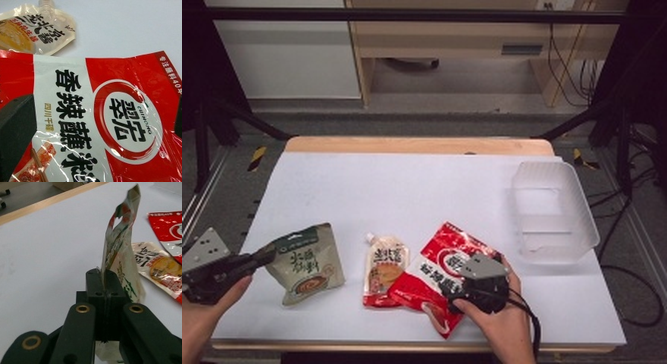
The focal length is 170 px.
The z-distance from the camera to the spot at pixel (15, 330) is 0.24 meters.
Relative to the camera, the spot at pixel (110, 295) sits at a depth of 0.08 meters.
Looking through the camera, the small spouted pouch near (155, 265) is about 0.29 meters away.
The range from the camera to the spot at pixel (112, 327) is 0.08 meters.
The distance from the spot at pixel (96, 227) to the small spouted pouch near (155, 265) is 0.18 meters.
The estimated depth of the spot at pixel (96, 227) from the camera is 0.40 meters.
